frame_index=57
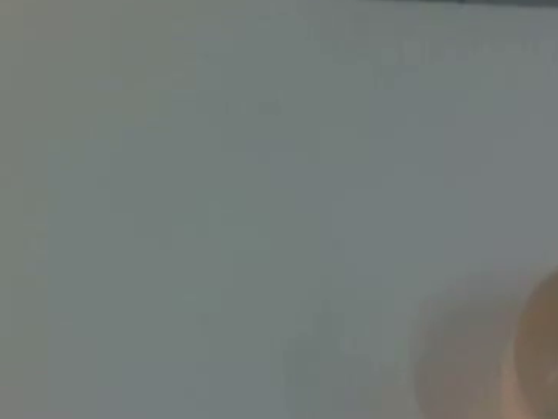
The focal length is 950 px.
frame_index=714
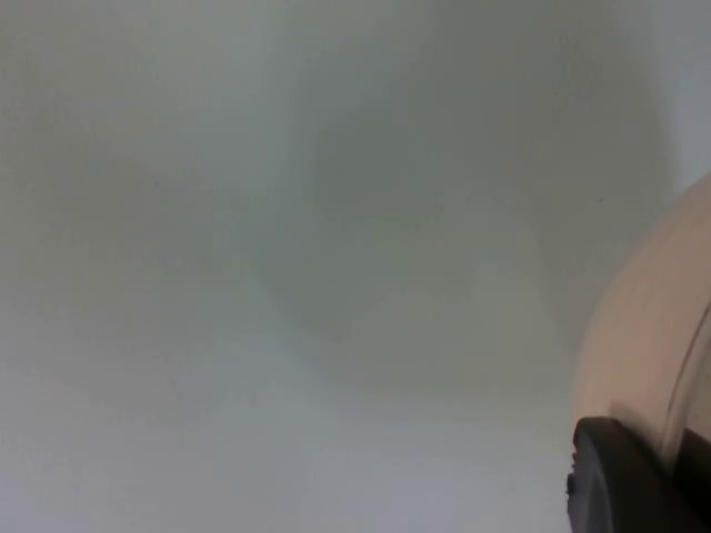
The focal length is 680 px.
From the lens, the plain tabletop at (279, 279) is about 0.216 m away.
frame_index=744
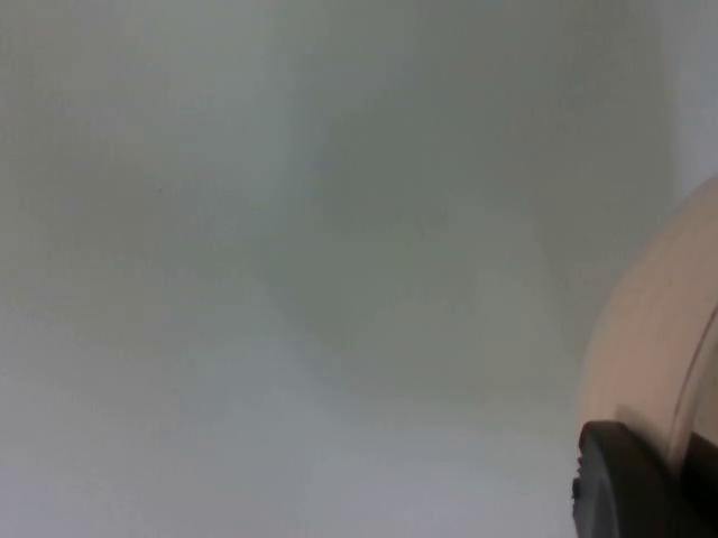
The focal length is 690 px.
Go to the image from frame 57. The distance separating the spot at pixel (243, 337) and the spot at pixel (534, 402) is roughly 0.159 m.
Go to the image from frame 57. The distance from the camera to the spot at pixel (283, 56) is 0.651 m.
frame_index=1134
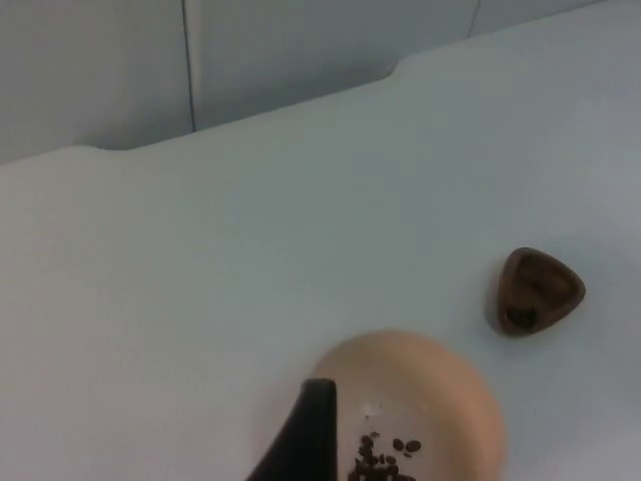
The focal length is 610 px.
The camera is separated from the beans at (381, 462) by 0.474 m.
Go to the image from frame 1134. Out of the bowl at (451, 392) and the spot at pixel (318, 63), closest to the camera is the bowl at (451, 392).
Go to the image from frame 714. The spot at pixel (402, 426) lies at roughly 0.232 m from the camera.
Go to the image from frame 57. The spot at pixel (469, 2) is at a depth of 0.763 m.
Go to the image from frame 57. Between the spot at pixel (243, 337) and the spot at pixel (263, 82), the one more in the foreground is the spot at pixel (243, 337).
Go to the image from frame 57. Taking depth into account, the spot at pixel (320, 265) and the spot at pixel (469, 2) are 0.310 m apart.
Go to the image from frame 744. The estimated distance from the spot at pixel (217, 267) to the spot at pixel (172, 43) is 0.066 m.
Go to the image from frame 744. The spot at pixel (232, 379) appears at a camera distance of 0.216 m.
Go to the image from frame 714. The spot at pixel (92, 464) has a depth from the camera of 0.209 m.
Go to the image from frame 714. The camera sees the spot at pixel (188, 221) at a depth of 0.208 m.
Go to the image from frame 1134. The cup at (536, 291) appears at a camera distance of 0.588 m.
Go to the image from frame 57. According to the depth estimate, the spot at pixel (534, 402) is 0.516 m from the camera.
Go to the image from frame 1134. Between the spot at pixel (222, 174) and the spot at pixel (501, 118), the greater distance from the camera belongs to the spot at pixel (501, 118).
